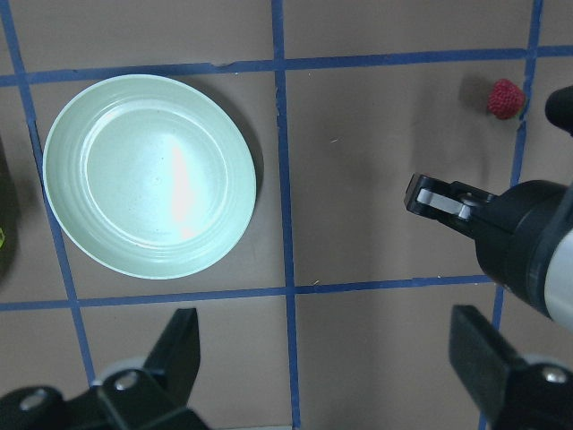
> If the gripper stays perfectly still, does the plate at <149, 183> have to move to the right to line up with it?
yes
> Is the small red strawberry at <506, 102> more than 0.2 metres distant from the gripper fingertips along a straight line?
yes
